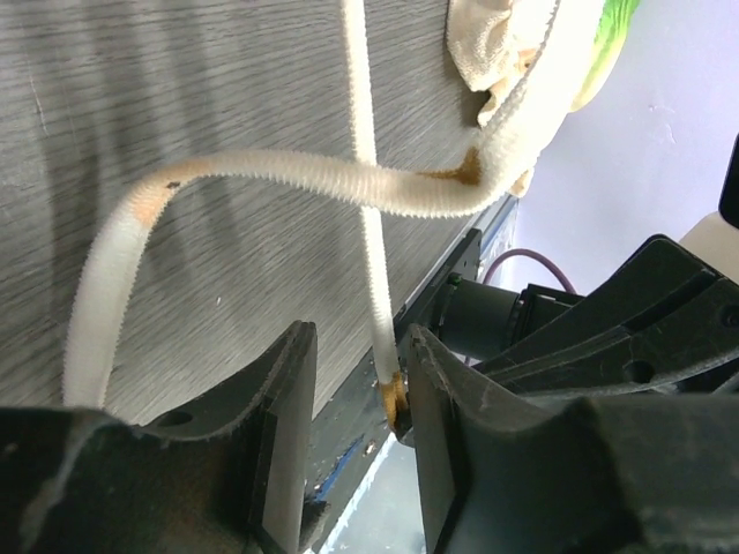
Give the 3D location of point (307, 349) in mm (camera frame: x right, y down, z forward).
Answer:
(-18, 20, 128)

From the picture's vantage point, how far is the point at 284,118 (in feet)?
0.548

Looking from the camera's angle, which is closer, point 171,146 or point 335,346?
point 171,146

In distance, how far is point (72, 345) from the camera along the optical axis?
11.0cm

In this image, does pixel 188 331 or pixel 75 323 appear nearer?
pixel 75 323

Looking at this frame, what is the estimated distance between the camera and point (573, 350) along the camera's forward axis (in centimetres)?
15.7

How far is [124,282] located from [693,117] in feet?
1.914

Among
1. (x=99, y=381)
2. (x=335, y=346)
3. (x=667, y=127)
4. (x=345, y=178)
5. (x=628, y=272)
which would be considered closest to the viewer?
(x=345, y=178)

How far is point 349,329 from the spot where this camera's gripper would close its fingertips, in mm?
111

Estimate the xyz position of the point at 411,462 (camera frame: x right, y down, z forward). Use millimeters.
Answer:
(41, 182, 451)

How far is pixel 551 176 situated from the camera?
0.594 m

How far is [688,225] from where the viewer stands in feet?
1.776

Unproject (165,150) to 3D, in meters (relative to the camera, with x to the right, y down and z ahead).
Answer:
(-0.057, -0.036, 0.126)

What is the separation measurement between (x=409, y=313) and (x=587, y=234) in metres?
0.391

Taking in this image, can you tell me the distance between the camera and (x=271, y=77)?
15.6 centimetres

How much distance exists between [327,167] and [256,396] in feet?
0.154

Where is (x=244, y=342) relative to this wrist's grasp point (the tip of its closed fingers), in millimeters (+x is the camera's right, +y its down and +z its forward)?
(-46, 6, 29)

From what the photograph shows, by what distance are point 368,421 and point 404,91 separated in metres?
0.217

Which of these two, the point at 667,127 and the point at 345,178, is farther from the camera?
the point at 667,127

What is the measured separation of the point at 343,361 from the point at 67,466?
0.764 ft

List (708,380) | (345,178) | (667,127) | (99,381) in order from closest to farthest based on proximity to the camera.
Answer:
1. (345,178)
2. (99,381)
3. (708,380)
4. (667,127)

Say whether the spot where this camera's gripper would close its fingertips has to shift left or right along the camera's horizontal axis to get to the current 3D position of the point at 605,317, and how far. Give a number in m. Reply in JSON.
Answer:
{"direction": "right", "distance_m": 0.088}

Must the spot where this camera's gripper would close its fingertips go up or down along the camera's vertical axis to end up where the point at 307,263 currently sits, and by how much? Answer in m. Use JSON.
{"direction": "up", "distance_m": 0.025}

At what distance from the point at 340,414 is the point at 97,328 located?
0.187 metres

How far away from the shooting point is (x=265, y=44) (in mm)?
150

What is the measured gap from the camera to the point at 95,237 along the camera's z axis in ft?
0.376

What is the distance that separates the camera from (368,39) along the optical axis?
20.4 centimetres
